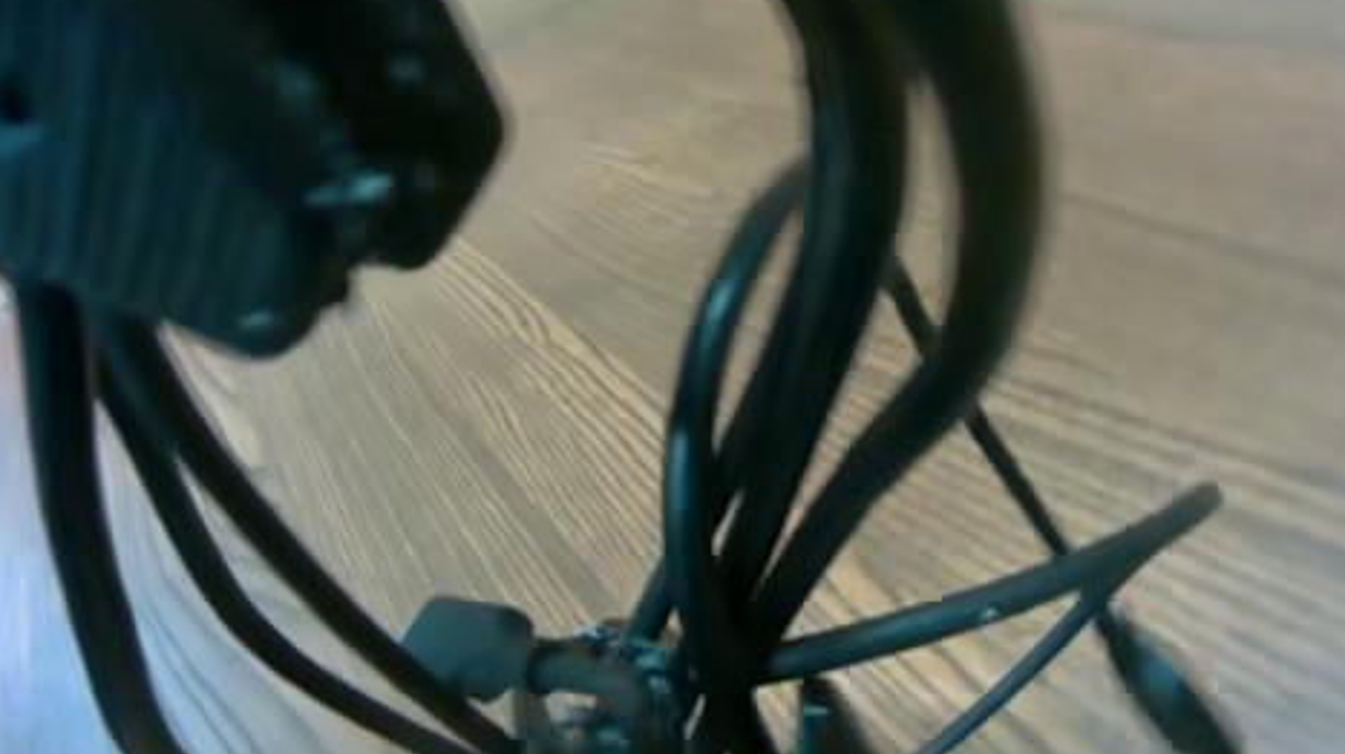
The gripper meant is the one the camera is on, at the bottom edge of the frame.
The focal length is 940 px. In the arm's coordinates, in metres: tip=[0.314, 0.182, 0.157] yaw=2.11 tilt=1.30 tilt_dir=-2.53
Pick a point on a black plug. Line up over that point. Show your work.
Black plug: at (1176, 709)
Going straight down, the gripper lands at: (747, 721)
Error right in the image ≈ 0.075 m
Error up in the image ≈ 0.084 m
Image right, in the arm's axes = (cos(yaw), sin(yaw)) = (cos(2.11), sin(2.11)) = (-0.513, 0.858)
Image up, in the arm's axes = (-sin(yaw), cos(yaw)) = (-0.858, -0.513)
Move = error right × image right + error up × image up = 0.075 × (-0.513, 0.858) + 0.084 × (-0.858, -0.513) = (-0.111, 0.021) m
Target = tip + move = (0.314, 0.182) + (-0.111, 0.021) = (0.203, 0.203) m
Length of the move = √((-0.111)² + 0.021²) = 0.113 m
Lined up already (within 0.02 m)? 0.113 ≥ 0.02, so no
